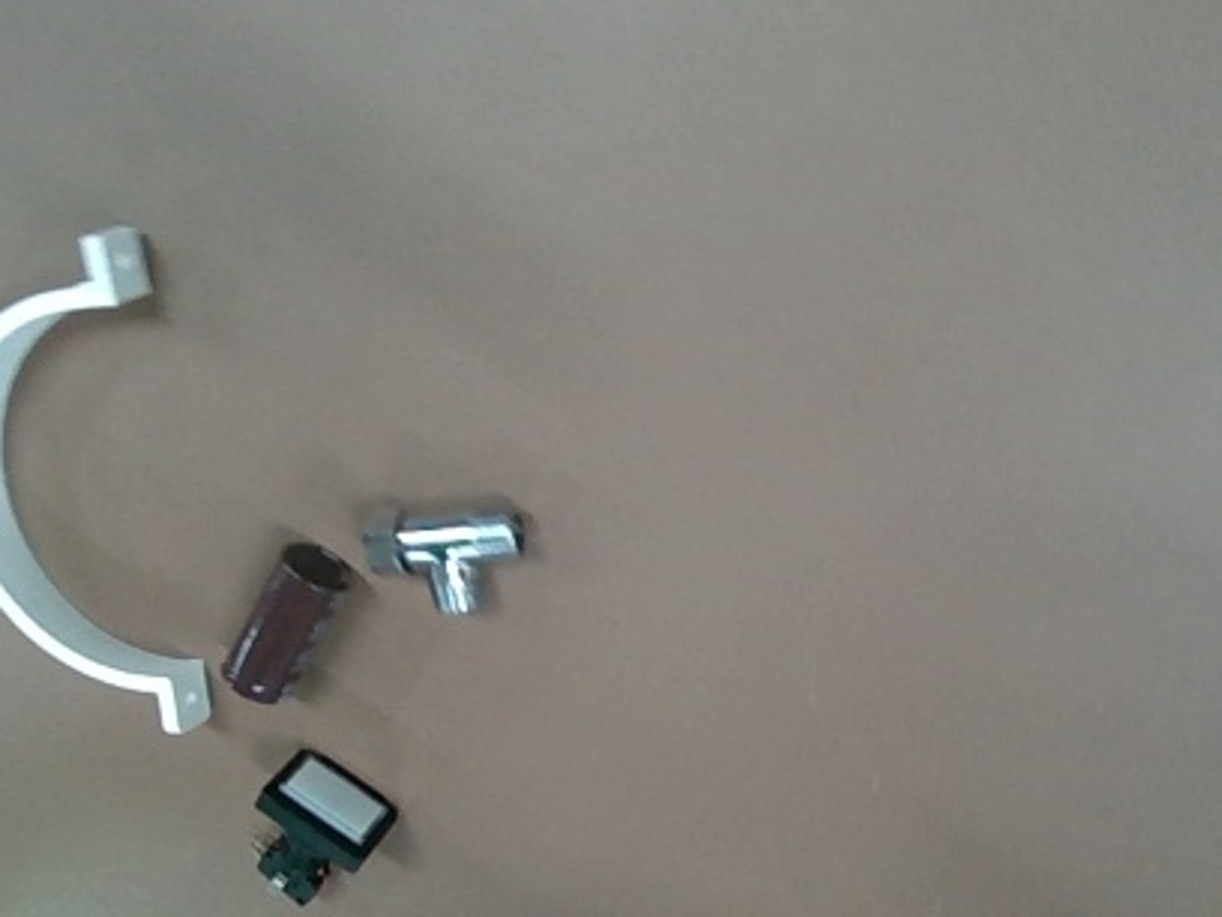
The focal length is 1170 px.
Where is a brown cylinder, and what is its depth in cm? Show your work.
Pixel: (286, 618)
Edge pixels: (242, 697), (327, 549)
Size in the image = sqrt((327 - 242)^2 + (697 - 549)^2) = 171 px
Actual size: about 6.9 cm
Distance = focal length * actual size / size in the image = 1170 * 6.9 / 171 = 47.2 cm
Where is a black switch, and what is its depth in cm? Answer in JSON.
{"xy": [324, 822], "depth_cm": 46.9}
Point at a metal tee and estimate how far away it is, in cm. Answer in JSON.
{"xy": [447, 546], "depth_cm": 43.4}
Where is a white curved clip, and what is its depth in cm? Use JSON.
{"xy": [4, 504], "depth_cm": 48.3}
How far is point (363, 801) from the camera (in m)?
0.480
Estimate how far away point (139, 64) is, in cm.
41.9
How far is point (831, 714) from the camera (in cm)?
44.3
